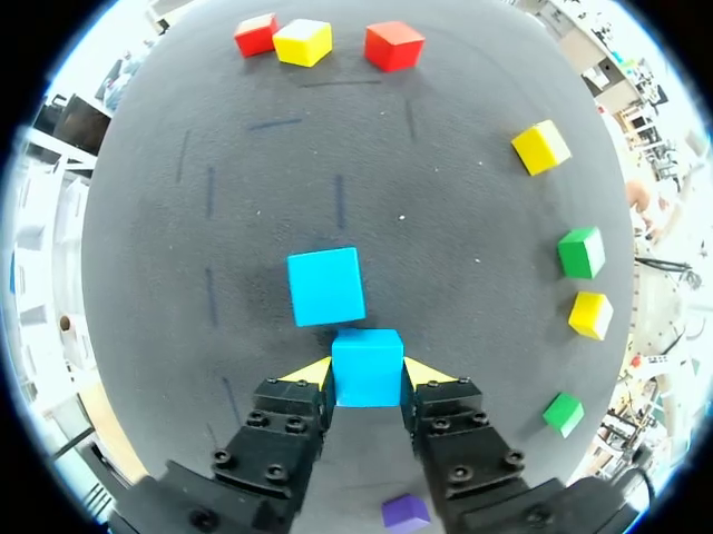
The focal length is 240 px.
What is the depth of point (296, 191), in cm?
12.2
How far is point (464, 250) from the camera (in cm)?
13.0
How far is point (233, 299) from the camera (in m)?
0.120
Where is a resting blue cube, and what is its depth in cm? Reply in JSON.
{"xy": [325, 285], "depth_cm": 9.5}
